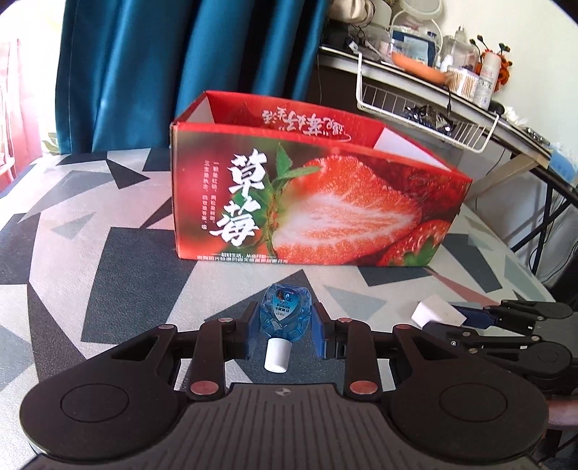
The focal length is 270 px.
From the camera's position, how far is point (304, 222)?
0.23m

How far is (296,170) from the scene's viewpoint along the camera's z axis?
19.7 cm

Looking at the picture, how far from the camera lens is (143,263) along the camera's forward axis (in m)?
0.22

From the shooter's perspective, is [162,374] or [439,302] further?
[439,302]

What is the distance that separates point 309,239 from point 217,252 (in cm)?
8.2

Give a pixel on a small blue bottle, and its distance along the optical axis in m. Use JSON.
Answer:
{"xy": [285, 318], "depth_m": 0.135}

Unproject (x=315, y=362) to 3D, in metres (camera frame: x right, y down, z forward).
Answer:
(0.022, 0.083, 0.178)

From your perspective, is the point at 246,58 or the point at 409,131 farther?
the point at 409,131

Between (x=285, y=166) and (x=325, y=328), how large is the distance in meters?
0.13

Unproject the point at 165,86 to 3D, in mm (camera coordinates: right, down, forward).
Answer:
(-195, -260, 359)

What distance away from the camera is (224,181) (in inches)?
7.62

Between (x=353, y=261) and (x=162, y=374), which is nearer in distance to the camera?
(x=162, y=374)

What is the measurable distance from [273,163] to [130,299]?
0.501ft

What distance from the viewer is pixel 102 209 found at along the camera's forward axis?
0.874ft

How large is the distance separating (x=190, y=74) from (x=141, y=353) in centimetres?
43.2

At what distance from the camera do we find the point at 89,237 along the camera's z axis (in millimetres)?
226

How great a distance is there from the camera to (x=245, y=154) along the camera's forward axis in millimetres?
183

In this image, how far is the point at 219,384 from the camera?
6.1cm
